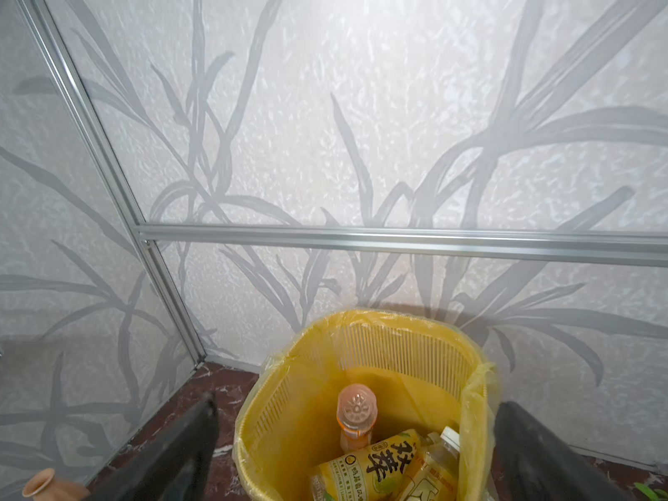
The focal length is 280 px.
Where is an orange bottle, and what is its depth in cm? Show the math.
Pixel: (356, 411)
Edges: (337, 419), (377, 415)
Size in pixels = √((377 − 337)² + (419 − 415)²) = 40 px
Real size ≈ 5.7 cm
Depth = focal length × real size / size in pixels = 280 × 5.7 / 40 = 39.9 cm
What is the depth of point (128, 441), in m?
0.641
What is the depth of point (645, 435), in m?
0.467
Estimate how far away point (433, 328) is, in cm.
38.8
